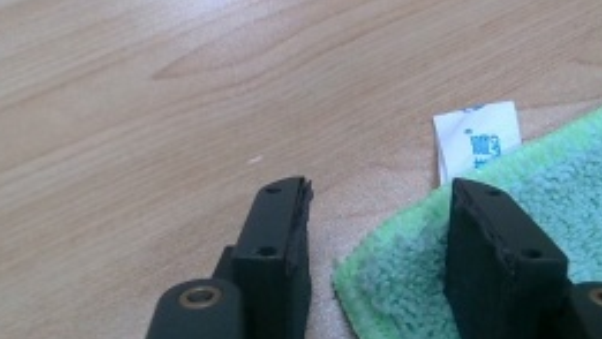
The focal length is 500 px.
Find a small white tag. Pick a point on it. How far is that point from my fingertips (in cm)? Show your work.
Where the fingertips would meet: pixel (391, 257), depth ≈ 11.2 cm
Small white tag: pixel (476, 130), depth ≈ 12.7 cm
Ahead = object depth - fingertip depth = 12.7 - 11.2 = 1.5 cm
Right of the fingertips ≈ 2.3 cm
Down from the fingertips ≈ -3.1 cm
Straight-line distance = sqrt(ahead^2 + right^2 + down^2) = sqrt(1.5^2 + 2.3^2 + (-3.1)^2) = 4.1 cm
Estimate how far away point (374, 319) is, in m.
0.097
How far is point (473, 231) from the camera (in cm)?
8.4
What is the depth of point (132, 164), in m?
0.122
